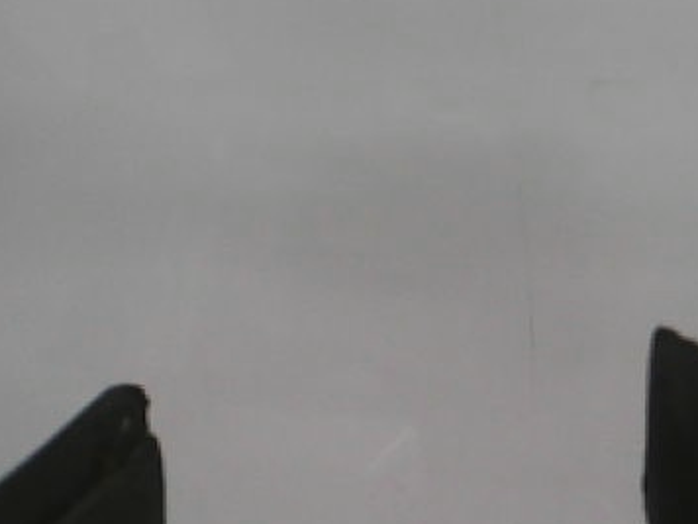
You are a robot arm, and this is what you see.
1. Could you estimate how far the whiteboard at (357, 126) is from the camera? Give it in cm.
34.9 cm
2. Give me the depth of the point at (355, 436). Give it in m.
0.386 m
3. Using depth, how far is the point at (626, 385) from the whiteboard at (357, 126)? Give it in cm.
13.7 cm
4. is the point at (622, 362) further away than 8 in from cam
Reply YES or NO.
YES
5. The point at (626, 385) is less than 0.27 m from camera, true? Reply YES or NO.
NO
